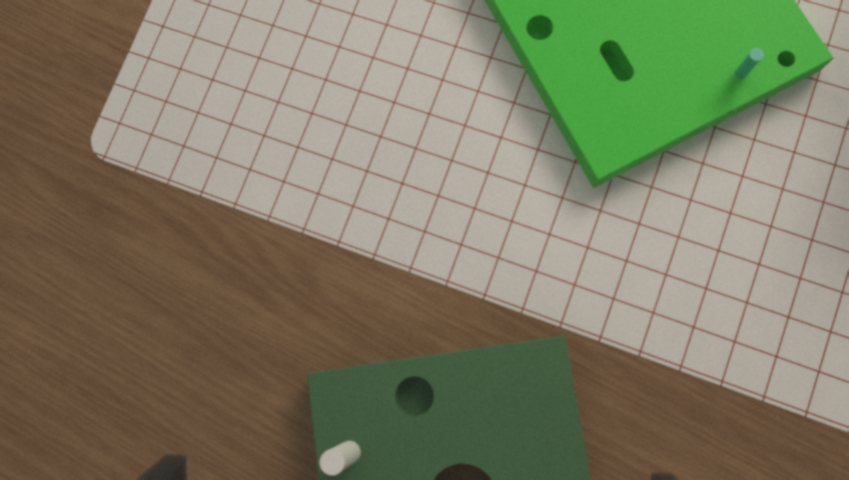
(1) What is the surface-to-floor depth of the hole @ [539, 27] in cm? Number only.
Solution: 0.9
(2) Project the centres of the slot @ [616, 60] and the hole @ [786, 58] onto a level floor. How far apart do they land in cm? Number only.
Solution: 7.1
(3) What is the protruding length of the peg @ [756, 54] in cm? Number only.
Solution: 1.9
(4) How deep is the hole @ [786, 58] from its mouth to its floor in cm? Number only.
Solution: 0.8
